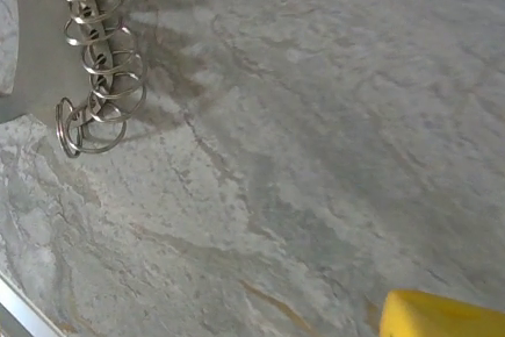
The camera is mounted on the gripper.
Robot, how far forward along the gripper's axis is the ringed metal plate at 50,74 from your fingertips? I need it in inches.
4.2 inches
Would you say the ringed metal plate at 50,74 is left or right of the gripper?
Left
